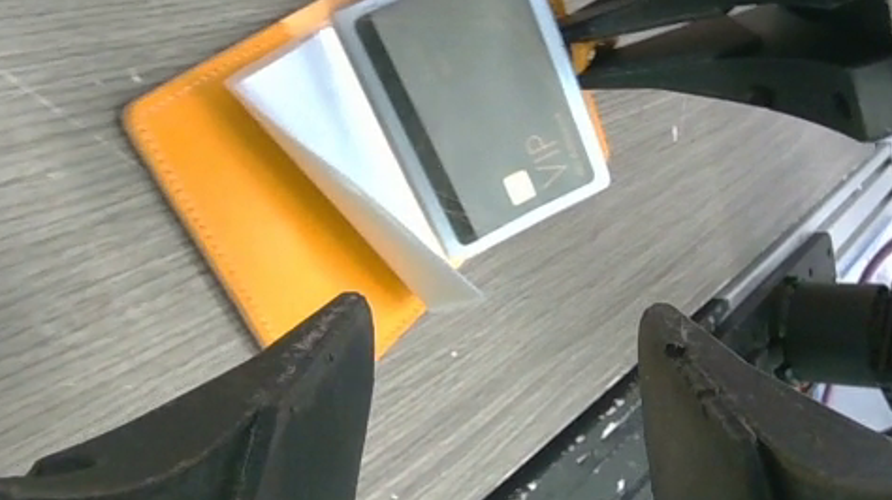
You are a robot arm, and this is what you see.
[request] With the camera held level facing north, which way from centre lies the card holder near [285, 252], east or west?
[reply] West.
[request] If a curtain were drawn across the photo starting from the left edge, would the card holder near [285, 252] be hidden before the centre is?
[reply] Yes.
